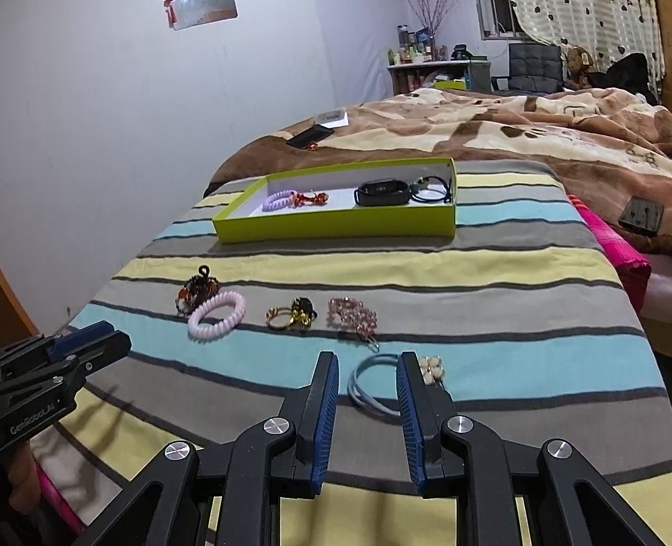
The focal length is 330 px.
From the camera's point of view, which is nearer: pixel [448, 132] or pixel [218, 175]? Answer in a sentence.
The nearer one is pixel [448, 132].
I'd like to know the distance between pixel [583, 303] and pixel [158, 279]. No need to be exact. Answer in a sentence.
It's about 43 cm.
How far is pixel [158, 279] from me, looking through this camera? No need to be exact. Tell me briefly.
Around 36 cm.
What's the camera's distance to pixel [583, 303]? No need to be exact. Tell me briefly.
Maybe 19 cm.
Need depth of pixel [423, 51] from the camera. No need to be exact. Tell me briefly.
Approximately 228 cm.
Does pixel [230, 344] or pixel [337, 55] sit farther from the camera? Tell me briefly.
Pixel [337, 55], I'd say.
